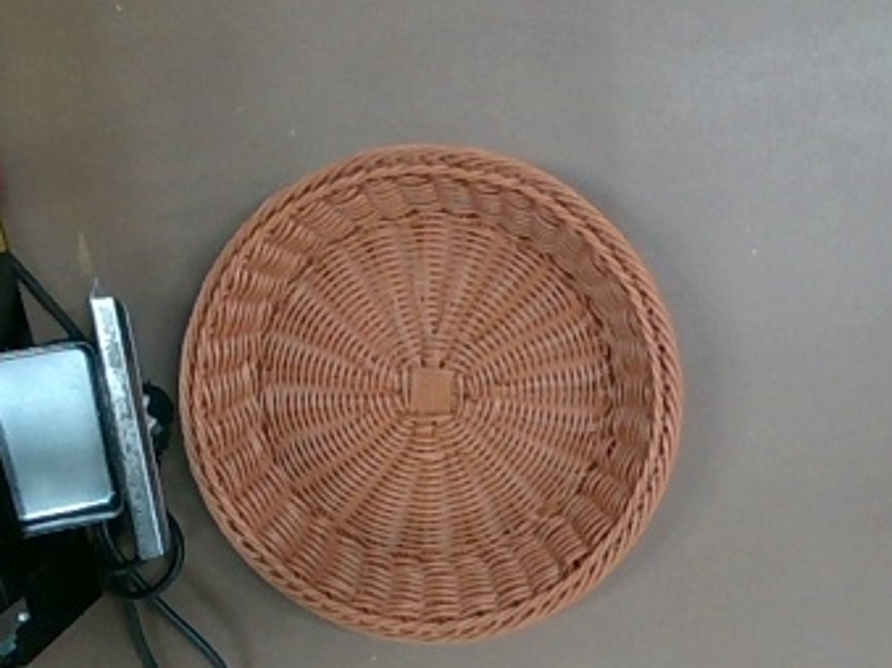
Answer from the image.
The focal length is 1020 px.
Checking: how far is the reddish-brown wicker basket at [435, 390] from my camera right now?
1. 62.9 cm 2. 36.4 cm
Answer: 1
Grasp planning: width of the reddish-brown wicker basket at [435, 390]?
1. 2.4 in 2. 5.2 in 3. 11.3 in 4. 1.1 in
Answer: 3
